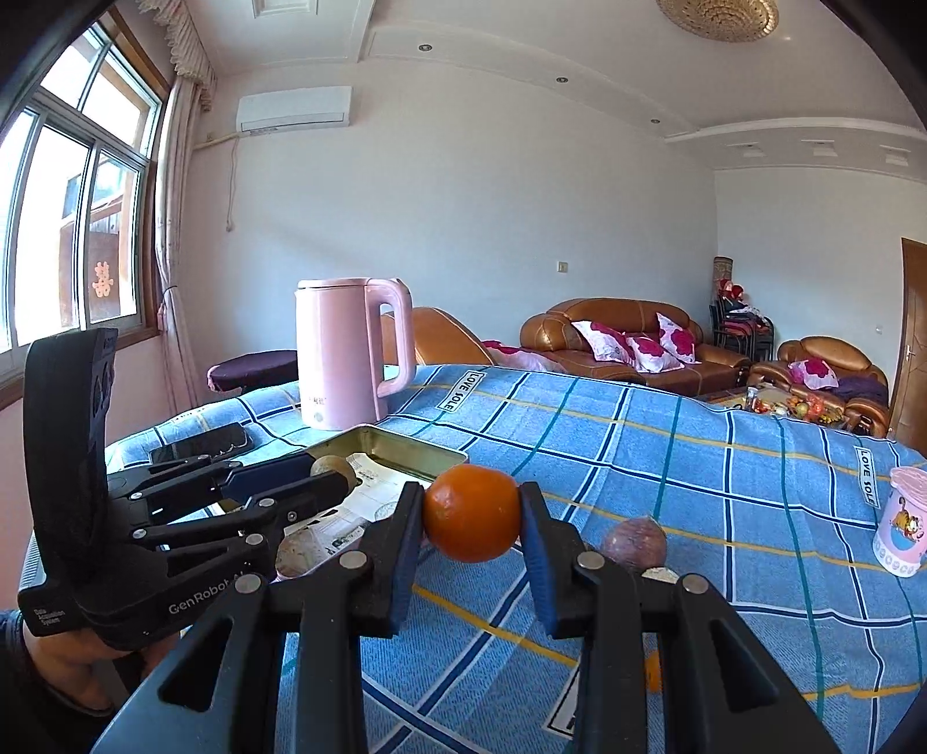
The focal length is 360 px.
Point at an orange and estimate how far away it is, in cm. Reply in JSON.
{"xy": [471, 517], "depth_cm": 10.2}
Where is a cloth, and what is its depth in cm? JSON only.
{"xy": [758, 503], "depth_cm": 26.8}
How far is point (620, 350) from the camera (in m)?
2.219
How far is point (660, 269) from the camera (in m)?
3.112
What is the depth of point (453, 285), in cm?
245.7
